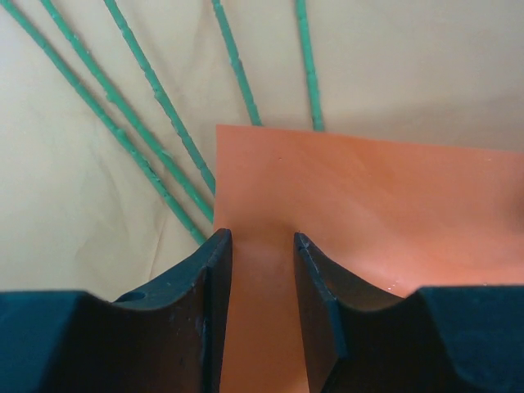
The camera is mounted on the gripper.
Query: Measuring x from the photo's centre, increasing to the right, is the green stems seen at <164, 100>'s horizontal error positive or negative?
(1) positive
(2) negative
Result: 2
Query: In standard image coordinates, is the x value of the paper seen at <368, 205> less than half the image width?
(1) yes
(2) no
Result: 2
